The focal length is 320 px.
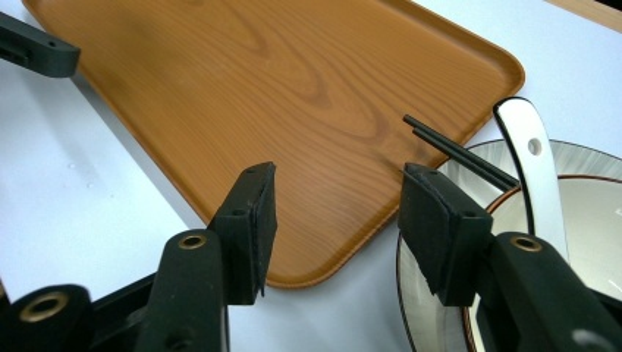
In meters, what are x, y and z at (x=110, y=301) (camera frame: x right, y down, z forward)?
(-0.040, 0.025, 0.064)

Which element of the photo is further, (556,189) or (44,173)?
(44,173)

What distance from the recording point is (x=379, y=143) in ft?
0.71

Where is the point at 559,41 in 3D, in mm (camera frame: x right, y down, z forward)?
(229, -124, 289)

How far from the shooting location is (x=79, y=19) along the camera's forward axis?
283mm

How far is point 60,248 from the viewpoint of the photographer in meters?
0.18

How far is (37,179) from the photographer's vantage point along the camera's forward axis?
199 millimetres

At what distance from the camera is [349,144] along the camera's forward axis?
21.6 centimetres

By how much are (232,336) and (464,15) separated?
33.5 centimetres

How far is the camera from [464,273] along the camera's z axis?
0.08m

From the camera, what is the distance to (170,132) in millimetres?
218

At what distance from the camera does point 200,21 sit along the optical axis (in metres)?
0.29

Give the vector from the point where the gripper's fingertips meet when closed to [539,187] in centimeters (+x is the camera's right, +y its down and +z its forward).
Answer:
(7.3, -0.5, 0.1)

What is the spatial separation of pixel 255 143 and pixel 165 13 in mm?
177

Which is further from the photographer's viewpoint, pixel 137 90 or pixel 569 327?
pixel 137 90

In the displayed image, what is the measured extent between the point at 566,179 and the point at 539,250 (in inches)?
2.93

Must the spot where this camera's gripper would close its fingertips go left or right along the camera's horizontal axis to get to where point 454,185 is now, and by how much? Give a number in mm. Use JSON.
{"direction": "right", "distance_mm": 31}

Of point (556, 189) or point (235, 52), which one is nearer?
point (556, 189)

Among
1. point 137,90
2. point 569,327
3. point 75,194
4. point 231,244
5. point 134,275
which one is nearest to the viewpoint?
point 569,327

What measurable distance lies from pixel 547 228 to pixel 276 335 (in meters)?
0.12

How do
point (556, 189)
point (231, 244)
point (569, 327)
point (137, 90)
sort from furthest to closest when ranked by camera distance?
1. point (137, 90)
2. point (556, 189)
3. point (231, 244)
4. point (569, 327)

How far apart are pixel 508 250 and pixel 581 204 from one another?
3.57 inches

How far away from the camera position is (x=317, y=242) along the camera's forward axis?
17.9 cm

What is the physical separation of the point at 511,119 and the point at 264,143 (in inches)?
5.69

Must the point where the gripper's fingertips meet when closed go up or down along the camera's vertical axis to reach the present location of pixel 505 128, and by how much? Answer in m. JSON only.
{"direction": "up", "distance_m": 0.026}

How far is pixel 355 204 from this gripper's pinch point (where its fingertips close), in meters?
0.08

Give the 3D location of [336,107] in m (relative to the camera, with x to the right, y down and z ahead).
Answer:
(0.020, -0.051, 0.234)
